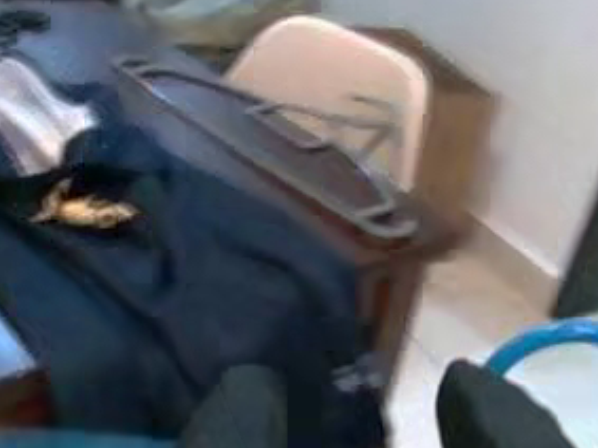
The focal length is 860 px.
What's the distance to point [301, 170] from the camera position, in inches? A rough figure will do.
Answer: 27
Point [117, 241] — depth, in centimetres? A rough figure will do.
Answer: 49
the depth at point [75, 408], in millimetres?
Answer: 421
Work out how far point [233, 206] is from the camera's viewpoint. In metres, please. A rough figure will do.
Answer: 0.55
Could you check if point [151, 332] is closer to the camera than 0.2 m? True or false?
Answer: false
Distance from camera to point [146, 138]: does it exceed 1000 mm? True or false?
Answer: false
